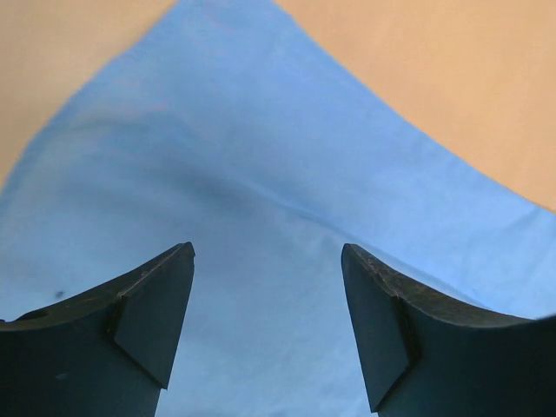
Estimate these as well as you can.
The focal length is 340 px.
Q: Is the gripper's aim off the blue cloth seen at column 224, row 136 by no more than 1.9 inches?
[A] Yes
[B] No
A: [A]
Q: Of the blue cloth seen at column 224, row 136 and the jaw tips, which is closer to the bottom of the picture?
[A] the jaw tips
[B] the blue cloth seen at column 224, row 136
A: [A]
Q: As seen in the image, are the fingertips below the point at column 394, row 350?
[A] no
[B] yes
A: [A]
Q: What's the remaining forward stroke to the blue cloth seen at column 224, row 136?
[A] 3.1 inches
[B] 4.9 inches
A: [A]
